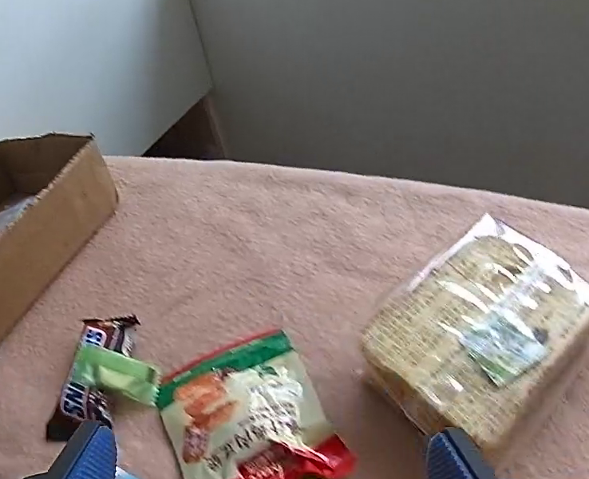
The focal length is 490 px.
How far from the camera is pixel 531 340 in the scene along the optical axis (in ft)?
0.622

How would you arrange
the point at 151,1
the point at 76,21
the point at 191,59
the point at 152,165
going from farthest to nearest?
the point at 191,59 → the point at 151,1 → the point at 76,21 → the point at 152,165

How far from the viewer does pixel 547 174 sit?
2.327 ft

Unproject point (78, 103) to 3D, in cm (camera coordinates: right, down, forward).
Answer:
(-27.8, -18.5, 58.5)

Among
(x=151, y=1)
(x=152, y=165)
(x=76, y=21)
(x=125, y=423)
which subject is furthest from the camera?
(x=151, y=1)

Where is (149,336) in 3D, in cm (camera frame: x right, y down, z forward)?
(-8.3, 5.5, 27.1)

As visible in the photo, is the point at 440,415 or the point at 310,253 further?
the point at 310,253

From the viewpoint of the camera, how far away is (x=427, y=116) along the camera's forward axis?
2.417ft

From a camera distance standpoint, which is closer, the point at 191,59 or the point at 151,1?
the point at 151,1

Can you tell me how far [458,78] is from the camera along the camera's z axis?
67.4cm

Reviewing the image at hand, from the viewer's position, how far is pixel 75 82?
0.574 meters

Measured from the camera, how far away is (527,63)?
2.013 ft

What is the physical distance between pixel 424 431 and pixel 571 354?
7.6 centimetres

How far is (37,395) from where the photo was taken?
24.7 centimetres

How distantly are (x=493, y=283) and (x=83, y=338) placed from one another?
8.50 inches

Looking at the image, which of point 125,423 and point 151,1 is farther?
point 151,1

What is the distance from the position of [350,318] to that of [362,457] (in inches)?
3.14

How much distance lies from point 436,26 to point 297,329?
1.823 feet

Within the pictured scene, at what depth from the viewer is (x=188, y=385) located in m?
0.236

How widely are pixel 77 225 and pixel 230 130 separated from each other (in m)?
0.610

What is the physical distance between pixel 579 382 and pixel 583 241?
0.341 feet

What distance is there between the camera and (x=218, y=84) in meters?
0.849

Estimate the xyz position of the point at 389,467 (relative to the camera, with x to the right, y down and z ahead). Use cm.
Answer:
(4.2, 9.7, 19.3)
